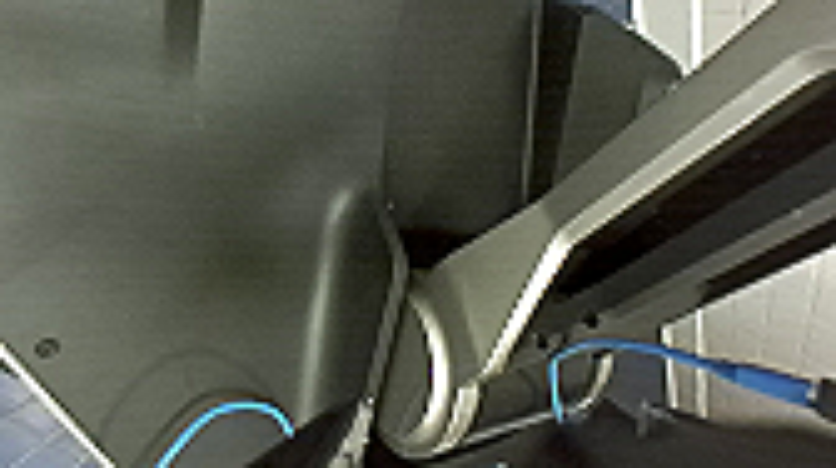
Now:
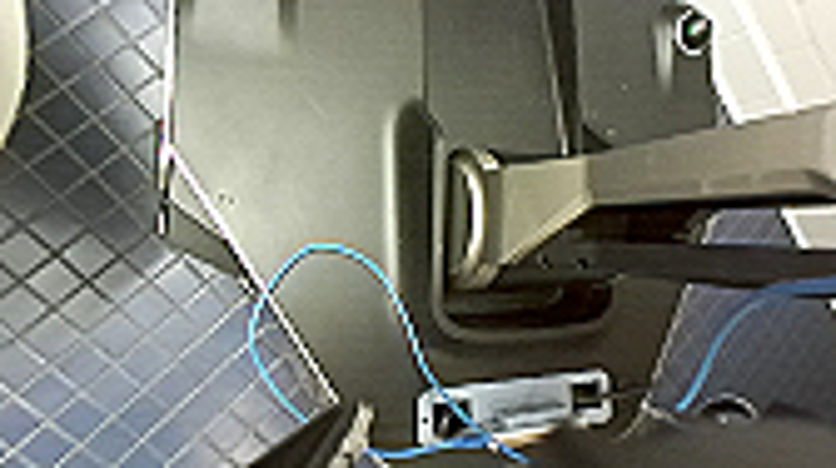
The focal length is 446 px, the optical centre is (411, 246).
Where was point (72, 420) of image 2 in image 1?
out of view
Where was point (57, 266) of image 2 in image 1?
out of view
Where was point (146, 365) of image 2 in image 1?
out of view
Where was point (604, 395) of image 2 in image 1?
out of view
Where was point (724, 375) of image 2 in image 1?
hidden
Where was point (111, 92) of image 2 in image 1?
out of view
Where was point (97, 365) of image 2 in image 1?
out of view
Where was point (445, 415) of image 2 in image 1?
out of view
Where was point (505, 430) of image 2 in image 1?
out of view
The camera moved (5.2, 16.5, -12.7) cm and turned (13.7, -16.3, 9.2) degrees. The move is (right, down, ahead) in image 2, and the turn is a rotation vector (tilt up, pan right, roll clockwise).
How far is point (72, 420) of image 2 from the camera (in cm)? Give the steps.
Same point in image 1: out of view, so can't triangulate
Depth ~ 59.2 cm
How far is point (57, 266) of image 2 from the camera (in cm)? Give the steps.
Same point in image 1: out of view, so can't triangulate
Depth ~ 57.6 cm
